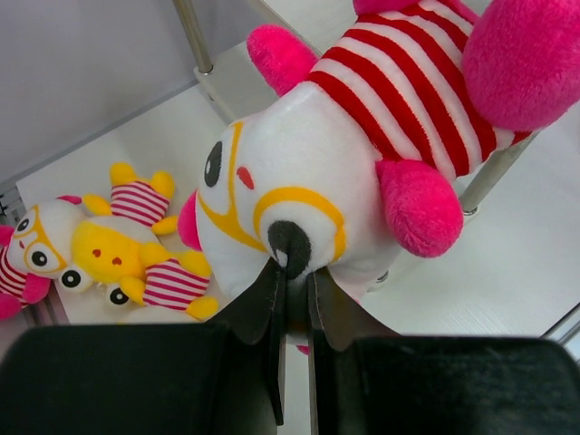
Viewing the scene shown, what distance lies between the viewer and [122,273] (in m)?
0.476

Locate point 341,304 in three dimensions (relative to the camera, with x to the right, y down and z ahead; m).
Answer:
(0.012, 0.022, 0.091)

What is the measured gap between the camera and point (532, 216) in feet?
1.760

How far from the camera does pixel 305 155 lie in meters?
0.115

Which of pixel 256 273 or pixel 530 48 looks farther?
pixel 256 273

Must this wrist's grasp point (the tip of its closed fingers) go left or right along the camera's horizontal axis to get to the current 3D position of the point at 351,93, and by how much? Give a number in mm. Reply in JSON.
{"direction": "right", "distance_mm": 18}

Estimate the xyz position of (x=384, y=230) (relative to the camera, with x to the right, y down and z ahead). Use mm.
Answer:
(33, 5, 129)

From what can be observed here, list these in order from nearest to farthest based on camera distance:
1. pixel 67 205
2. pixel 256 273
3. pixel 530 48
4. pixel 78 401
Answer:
1. pixel 78 401
2. pixel 530 48
3. pixel 256 273
4. pixel 67 205

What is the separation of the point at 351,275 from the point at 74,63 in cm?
64.4

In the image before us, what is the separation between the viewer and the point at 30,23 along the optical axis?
0.501 meters

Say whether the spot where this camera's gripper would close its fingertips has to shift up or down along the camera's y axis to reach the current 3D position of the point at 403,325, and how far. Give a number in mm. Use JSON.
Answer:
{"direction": "down", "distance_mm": 128}

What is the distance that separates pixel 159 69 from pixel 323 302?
70.5 centimetres

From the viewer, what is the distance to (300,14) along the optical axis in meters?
0.250

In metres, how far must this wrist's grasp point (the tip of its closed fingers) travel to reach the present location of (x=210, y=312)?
0.352

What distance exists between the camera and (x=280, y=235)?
0.376 feet

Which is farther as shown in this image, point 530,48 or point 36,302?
point 36,302

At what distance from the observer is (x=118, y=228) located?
0.488 meters

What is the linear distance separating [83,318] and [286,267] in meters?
0.523

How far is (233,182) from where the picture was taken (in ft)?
0.413

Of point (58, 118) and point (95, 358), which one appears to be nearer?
point (95, 358)

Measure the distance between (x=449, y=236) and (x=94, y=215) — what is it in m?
0.534

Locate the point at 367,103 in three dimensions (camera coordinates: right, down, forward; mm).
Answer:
(24, -38, 116)

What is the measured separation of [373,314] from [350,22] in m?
0.376

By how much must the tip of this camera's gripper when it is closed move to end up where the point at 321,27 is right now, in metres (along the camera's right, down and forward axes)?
(0.017, -0.150, 0.093)

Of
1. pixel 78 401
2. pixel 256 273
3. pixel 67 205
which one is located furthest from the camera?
pixel 67 205

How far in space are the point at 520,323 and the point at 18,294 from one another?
0.709 metres

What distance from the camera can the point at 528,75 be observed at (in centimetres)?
10.1
